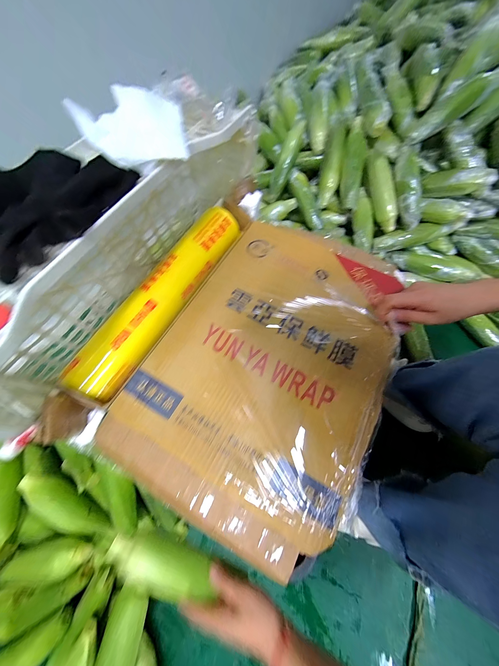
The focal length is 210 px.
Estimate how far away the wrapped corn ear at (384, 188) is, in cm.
59.6
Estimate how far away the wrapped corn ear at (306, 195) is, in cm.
68.1
